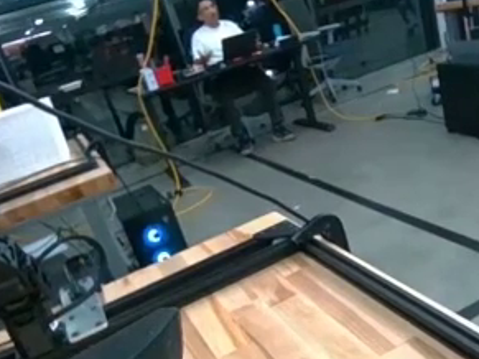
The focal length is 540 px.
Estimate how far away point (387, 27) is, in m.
5.002
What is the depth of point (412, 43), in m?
5.113
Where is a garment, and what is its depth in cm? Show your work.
Pixel: (208, 37)
Edges: (200, 58), (226, 20)
Apparent size = √((226 − 200)² + (58 − 20)²) = 46 px
Real size ≈ 36.5 cm
Depth = focal length × real size / apparent size = 540 × 36.5 / 46 = 428.5 cm
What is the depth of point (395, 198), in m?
3.060
